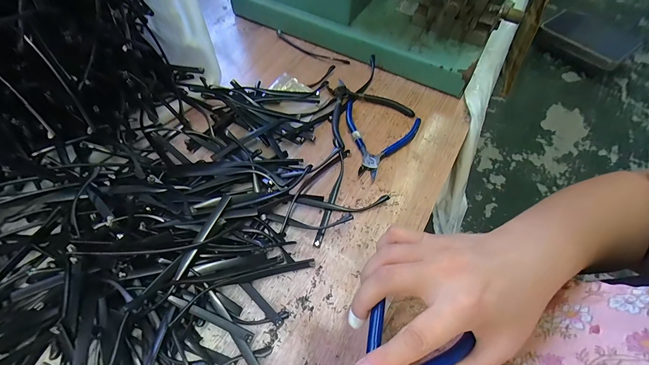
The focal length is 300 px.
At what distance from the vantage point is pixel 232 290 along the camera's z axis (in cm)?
30.1

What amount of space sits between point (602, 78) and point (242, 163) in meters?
2.088

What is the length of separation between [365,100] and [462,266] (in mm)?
298

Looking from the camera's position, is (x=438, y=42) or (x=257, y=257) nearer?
(x=257, y=257)

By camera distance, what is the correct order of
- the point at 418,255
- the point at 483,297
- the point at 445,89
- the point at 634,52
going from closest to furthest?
1. the point at 483,297
2. the point at 418,255
3. the point at 445,89
4. the point at 634,52

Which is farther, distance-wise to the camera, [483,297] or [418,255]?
[418,255]

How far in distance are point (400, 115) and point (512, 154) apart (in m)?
1.205

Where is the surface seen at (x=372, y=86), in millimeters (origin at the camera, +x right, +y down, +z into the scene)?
(74, -147, 465)

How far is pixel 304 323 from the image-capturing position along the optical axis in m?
0.284

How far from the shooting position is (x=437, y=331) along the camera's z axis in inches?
7.02

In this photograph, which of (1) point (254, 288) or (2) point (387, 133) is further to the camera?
(2) point (387, 133)

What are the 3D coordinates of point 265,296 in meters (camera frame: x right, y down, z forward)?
(-0.057, 0.111, 0.296)

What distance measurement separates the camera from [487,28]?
1.466 ft

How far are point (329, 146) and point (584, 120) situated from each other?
170.1cm

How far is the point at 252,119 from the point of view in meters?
0.395

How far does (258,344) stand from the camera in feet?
0.900

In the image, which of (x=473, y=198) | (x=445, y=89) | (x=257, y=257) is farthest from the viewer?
(x=473, y=198)

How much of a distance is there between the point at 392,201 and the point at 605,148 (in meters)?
1.568

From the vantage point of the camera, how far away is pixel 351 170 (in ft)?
1.245

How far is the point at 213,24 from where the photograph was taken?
533 mm

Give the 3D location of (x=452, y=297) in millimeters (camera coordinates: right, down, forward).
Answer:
(78, 70, 186)

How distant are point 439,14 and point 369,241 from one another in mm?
343

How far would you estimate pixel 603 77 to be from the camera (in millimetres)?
1613
